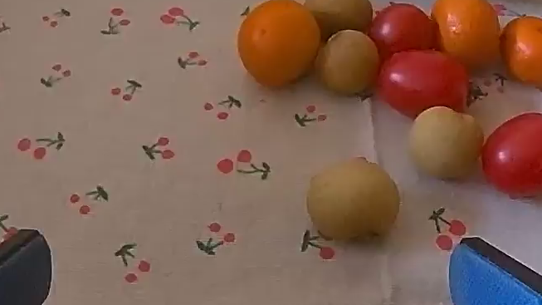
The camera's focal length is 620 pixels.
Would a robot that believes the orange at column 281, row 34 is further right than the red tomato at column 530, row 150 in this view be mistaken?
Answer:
yes
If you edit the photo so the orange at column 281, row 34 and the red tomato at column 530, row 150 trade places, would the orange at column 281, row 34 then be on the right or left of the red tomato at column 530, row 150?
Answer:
right
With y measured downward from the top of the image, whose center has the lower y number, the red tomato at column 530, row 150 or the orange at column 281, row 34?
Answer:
the orange
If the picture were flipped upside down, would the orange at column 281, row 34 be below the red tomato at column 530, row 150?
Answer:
yes
